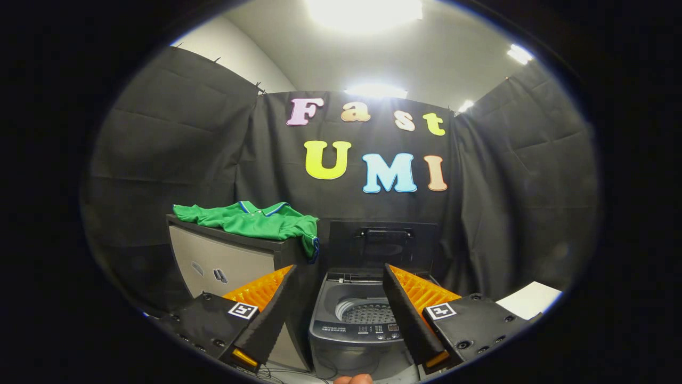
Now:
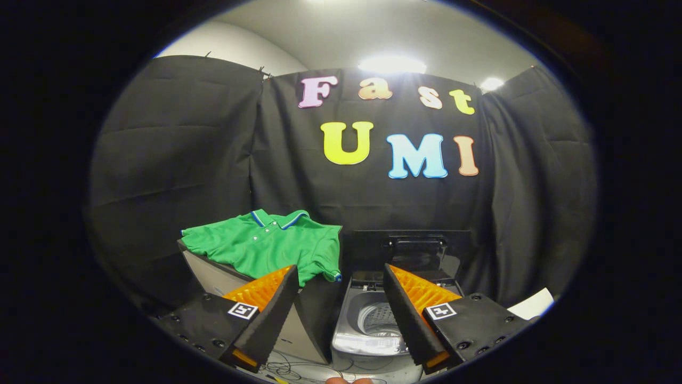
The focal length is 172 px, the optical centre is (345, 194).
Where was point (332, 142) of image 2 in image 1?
[313, 159]
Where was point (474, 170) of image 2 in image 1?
[443, 186]
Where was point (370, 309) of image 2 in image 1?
[348, 304]
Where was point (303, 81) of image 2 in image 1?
[293, 100]
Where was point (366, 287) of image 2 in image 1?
[342, 279]
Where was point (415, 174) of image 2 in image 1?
[387, 189]
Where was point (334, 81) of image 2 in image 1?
[321, 103]
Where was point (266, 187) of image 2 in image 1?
[248, 195]
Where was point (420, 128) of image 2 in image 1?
[393, 148]
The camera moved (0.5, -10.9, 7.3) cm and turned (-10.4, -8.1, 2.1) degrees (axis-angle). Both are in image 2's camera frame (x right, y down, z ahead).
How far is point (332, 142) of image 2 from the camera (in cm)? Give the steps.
Same point in image 1: (313, 159)
Lens distortion: too large to triangulate
Depth ≈ 100.4 cm
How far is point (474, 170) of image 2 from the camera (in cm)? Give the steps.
Same point in image 1: (443, 186)
Lens distortion: too large to triangulate
Depth ≈ 86.7 cm
